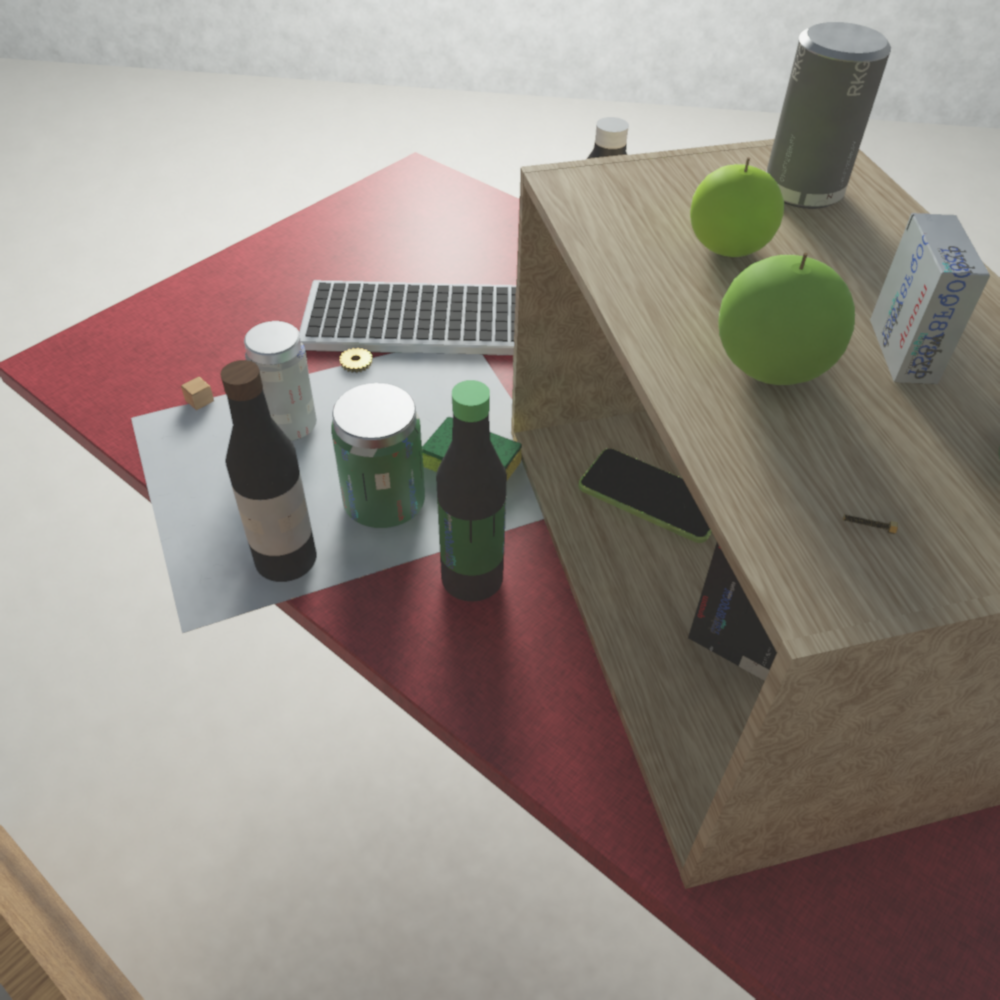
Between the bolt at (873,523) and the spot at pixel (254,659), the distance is 1.43 metres.
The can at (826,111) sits 0.68 metres from the camera.
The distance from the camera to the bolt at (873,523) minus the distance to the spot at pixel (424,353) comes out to -0.60 metres.
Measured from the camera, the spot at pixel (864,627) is 0.46 metres away.
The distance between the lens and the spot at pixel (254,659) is 1.73 metres.
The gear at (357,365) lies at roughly 1.07 metres from the camera.
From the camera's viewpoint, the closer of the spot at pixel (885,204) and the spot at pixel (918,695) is the spot at pixel (918,695).
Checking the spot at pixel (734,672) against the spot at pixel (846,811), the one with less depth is the spot at pixel (846,811).
